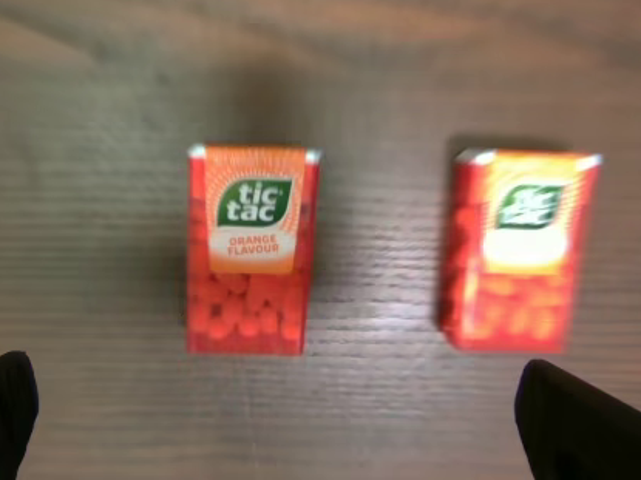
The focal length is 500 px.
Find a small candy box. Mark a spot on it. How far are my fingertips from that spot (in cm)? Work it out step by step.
Where the fingertips would meet: pixel (267, 388), depth ≈ 9.6 cm
Small candy box: pixel (254, 184), depth ≈ 14.6 cm
Forward = object depth - fingertip depth = 14.6 - 9.6 = 5.0 cm
Right of the fingertips ≈ -0.4 cm
Down from the fingertips ≈ -4.1 cm
Distance = √(forward² + right² + down²) = √(5.0² + (-0.4)² + (-4.1)²) = 6.5 cm
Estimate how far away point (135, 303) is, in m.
0.164
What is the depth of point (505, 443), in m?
0.177
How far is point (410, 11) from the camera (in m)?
0.152
